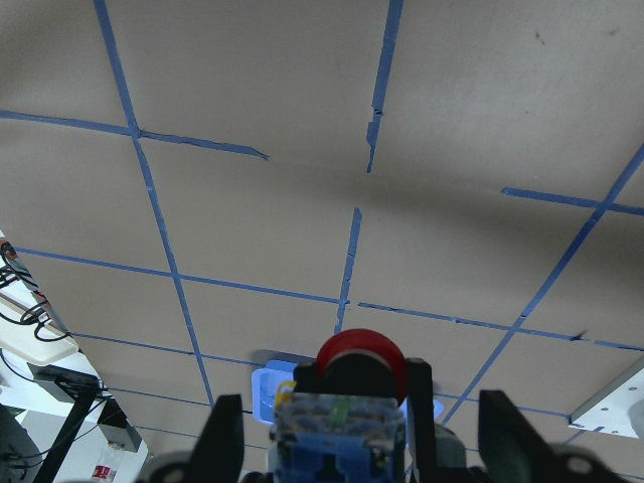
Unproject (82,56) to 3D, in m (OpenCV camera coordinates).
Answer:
(-0.218, -0.167, 0.420)

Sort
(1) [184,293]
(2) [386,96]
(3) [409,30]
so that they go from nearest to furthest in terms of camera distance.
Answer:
(3) [409,30] < (2) [386,96] < (1) [184,293]

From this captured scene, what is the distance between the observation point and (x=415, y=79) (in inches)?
15.47

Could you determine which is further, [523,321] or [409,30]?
[523,321]

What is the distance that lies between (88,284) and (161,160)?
1.045 feet

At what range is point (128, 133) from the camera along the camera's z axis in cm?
47.8

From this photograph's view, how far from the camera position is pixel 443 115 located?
414 millimetres

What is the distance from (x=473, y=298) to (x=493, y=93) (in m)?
0.295

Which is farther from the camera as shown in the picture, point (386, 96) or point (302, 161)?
point (302, 161)

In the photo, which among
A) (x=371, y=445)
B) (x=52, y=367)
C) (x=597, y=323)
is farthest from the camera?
(x=52, y=367)

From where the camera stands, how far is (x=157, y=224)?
583mm

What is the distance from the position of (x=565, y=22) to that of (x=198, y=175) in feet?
1.203

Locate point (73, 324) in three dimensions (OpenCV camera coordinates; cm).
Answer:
(-43.9, 14.6, 82.0)

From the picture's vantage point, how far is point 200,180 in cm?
51.5

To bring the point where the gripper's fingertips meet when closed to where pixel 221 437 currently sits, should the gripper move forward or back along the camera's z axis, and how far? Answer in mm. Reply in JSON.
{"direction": "back", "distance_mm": 38}

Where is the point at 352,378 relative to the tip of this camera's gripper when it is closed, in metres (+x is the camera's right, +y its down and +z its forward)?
(-0.001, -0.006, 0.016)

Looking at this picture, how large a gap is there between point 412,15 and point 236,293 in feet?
1.461

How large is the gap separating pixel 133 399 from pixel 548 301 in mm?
906

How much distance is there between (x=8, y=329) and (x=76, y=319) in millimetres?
293

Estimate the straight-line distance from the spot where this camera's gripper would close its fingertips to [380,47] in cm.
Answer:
30.7

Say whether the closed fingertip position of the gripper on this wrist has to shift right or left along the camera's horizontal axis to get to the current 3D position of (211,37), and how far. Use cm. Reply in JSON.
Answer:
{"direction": "left", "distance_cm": 10.5}

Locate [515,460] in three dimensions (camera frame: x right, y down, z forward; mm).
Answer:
(49, 56, 120)

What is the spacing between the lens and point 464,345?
0.693 m

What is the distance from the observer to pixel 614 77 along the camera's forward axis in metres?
0.369

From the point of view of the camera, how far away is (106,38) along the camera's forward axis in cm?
40.4

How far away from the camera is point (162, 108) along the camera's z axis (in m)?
0.450

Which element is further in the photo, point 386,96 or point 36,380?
point 36,380
